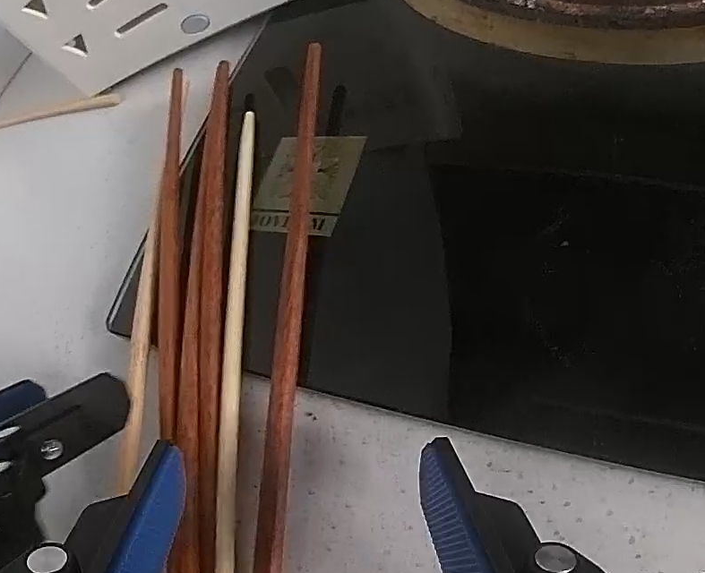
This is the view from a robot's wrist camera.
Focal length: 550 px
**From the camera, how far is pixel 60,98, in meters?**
It's 0.340 m away.

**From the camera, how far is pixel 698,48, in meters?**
It's 0.148 m away.

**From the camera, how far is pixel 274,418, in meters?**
It's 0.147 m away.

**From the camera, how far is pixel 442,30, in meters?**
It's 0.198 m away.

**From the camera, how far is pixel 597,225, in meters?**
It's 0.139 m away.

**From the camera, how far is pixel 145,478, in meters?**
It's 0.096 m away.

